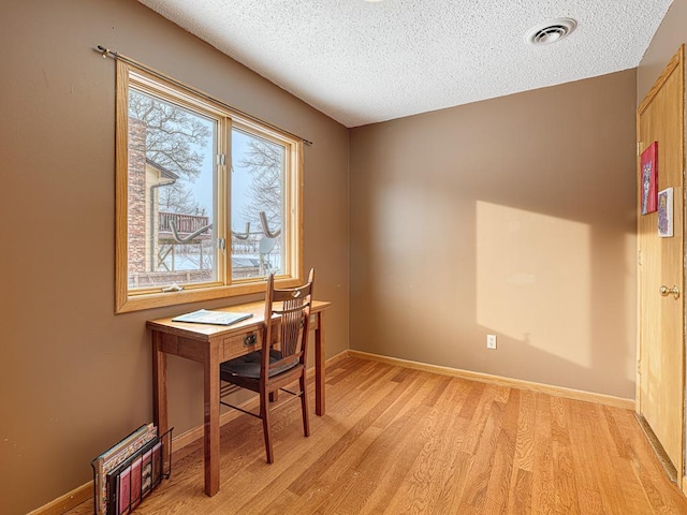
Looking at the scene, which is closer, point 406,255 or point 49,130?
point 49,130

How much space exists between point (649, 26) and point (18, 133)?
3.32m

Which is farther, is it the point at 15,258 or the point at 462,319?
the point at 462,319

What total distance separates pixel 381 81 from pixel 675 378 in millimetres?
2635

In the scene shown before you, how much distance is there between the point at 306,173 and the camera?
126 inches

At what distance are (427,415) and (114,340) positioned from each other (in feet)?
6.69

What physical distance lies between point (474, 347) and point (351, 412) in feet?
4.36

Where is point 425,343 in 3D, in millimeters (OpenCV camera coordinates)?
(803, 845, 3424)

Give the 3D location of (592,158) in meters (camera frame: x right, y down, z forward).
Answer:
(1.91, -0.76, 2.69)

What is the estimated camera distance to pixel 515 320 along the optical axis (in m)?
2.99

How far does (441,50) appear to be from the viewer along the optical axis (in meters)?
2.32

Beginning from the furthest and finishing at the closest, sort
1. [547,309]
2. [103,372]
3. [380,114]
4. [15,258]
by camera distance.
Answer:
[380,114], [547,309], [103,372], [15,258]

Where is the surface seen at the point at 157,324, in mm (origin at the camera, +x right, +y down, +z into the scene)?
(-997, 359, 1873)

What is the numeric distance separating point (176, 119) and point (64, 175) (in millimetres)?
785

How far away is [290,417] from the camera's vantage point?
246 centimetres

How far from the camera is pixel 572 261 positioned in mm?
2766

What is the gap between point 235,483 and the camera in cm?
178

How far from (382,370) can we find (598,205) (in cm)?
230

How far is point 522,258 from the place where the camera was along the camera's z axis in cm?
296

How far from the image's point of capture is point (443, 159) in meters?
3.29

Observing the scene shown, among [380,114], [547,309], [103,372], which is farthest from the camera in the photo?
[380,114]

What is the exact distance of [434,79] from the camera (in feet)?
8.95
